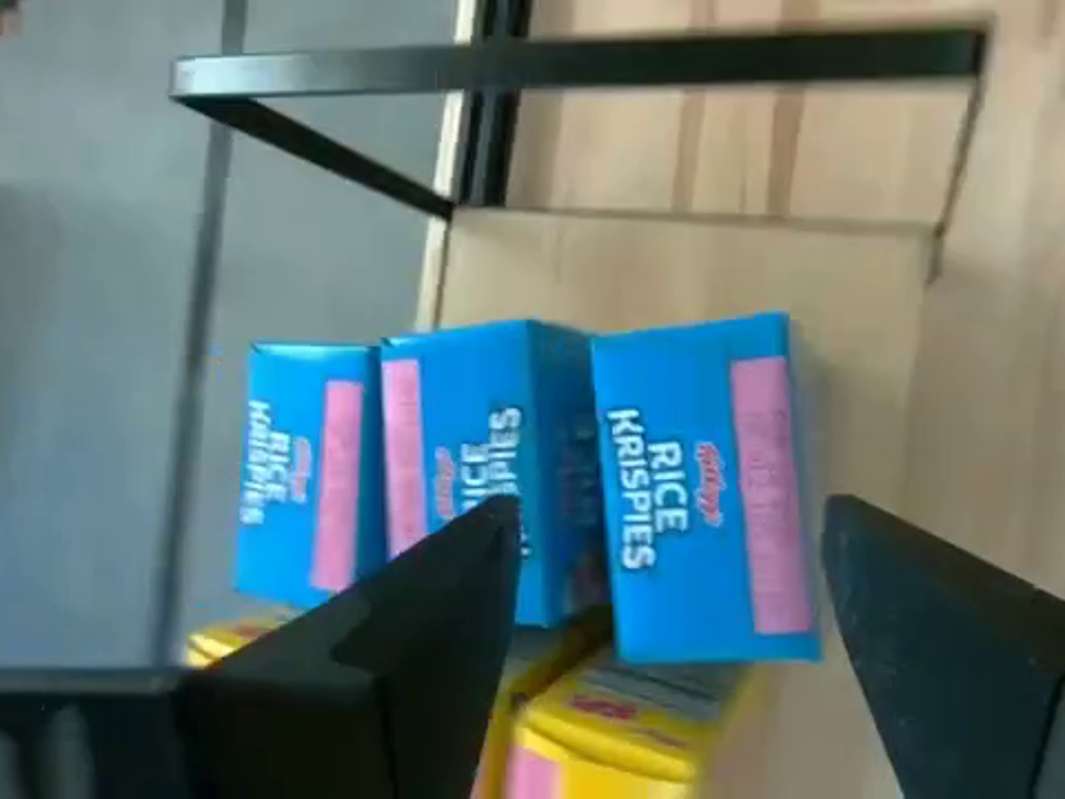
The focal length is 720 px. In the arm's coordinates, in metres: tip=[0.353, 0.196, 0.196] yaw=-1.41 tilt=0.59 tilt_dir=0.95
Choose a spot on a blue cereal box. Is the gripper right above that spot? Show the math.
Blue cereal box: at (704, 498)
Where the gripper would land: (746, 511)
Gap right in the image ~ -0.009 m
Gap up in the image ~ 0.003 m
Image right, in the arm's axes = (cos(yaw), sin(yaw)) = (cos(-1.41), sin(-1.41)) = (0.160, -0.987)
Image up, in the arm's axes = (-sin(yaw), cos(yaw)) = (0.987, 0.160)
Move = gap right * image right + gap up * image up = -0.009 * (0.160, -0.987) + 0.003 * (0.987, 0.160) = (0.002, 0.009) m
New position = tip + move = (0.353, 0.196) + (0.002, 0.009) = (0.355, 0.205) m
Distance to move = sqrt(0.002**2 + 0.009**2) = 0.009 m
Lined up (within 0.02 m)? 0.009 < 0.02, so yes
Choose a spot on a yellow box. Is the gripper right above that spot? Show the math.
Yellow box: at (620, 729)
Where the gripper would land: (746, 511)
Gap right in the image ~ -0.029 m
Gap up in the image ~ -0.048 m
Image right, in the arm's axes = (cos(yaw), sin(yaw)) = (cos(-1.41), sin(-1.41)) = (0.160, -0.987)
Image up, in the arm's axes = (-sin(yaw), cos(yaw)) = (0.987, 0.160)
Move = gap right * image right + gap up * image up = -0.029 * (0.160, -0.987) + (-0.048) * (0.987, 0.160) = (-0.052, 0.021) m
New position = tip + move = (0.353, 0.196) + (-0.052, 0.021) = (0.301, 0.217) m
Distance to move = sqrt((-0.052)**2 + 0.021**2) = 0.056 m
Lined up (within 0.02 m)? 0.056 >= 0.02, so no
